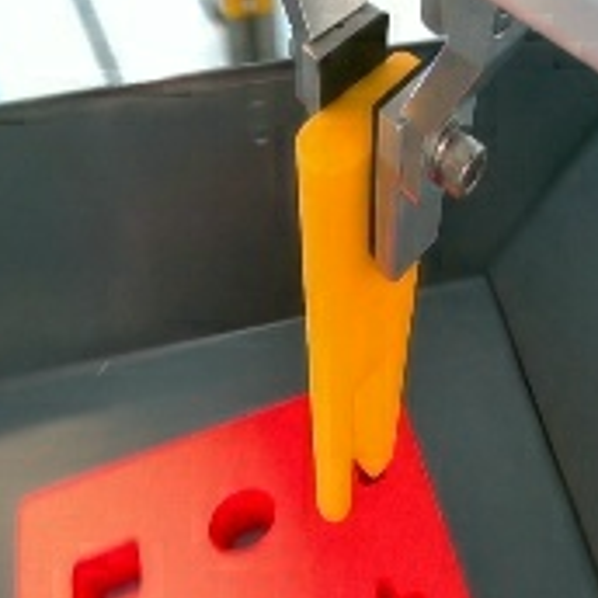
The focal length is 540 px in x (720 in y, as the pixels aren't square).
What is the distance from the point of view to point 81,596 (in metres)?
0.302

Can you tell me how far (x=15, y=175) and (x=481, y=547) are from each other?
0.338 metres

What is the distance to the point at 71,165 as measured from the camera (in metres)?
0.343

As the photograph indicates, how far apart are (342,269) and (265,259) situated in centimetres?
26.2

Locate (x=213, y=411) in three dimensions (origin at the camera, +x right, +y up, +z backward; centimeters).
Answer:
(-6.1, -6.2, -39.8)

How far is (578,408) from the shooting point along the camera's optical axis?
35.7cm

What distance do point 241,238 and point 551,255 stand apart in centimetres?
23.2

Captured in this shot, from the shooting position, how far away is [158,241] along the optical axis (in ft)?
1.257

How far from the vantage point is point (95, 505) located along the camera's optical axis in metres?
0.316

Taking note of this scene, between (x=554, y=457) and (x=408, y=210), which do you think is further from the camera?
(x=554, y=457)

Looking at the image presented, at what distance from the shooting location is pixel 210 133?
1.164ft

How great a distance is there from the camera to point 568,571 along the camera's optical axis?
13.05 inches

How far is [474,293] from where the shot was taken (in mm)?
437

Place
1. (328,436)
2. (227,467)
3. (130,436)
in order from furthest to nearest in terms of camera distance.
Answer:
(130,436) → (227,467) → (328,436)

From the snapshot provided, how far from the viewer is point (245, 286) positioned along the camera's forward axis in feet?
1.355

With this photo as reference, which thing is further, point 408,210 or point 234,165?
point 234,165

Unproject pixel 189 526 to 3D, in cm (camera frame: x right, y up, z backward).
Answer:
(-6.1, -9.6, -30.8)

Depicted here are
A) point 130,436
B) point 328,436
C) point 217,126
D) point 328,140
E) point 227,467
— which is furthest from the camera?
point 130,436

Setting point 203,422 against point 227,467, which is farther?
point 203,422

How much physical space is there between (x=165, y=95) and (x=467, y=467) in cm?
27.0

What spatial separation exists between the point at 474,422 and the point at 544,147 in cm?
16.2

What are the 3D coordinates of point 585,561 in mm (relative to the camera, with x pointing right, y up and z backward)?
(187, -129, -334)

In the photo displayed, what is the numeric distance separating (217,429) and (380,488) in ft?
0.337
